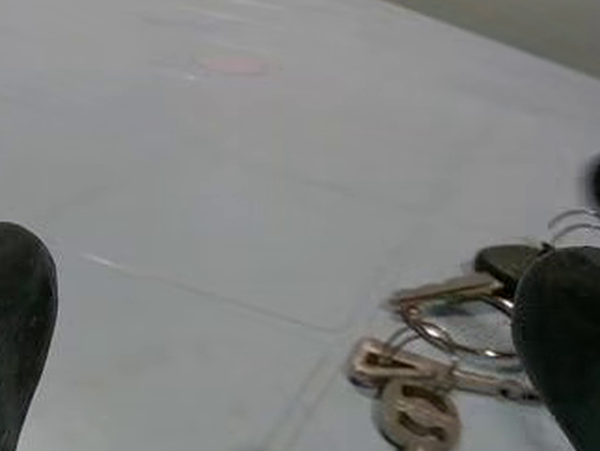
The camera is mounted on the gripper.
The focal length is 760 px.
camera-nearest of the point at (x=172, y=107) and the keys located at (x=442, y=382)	The keys located at (x=442, y=382)
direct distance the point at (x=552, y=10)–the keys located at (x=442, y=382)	81.0 centimetres
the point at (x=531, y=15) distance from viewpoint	93.7 centimetres
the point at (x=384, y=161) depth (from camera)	38.3 centimetres
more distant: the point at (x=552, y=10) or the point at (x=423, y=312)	The point at (x=552, y=10)
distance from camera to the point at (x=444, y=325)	24.4 centimetres
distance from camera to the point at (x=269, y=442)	18.2 centimetres
